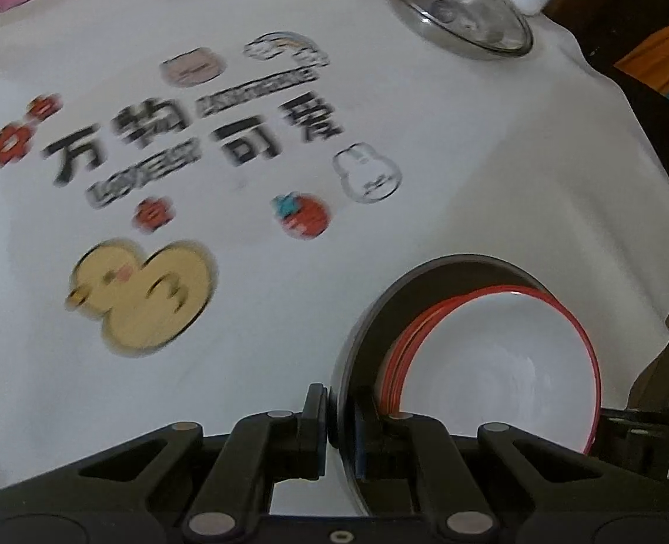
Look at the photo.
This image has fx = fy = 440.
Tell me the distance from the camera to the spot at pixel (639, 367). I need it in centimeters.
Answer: 28.1 cm.
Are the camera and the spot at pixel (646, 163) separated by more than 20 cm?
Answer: Yes.
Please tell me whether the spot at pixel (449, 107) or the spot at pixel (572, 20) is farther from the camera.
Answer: The spot at pixel (572, 20).
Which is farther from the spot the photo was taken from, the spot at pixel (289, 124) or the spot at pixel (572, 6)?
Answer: The spot at pixel (572, 6).
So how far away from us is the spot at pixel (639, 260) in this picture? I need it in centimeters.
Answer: 33.2 cm.
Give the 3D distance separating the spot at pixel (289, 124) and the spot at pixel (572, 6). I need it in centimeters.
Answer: 52.9 cm.
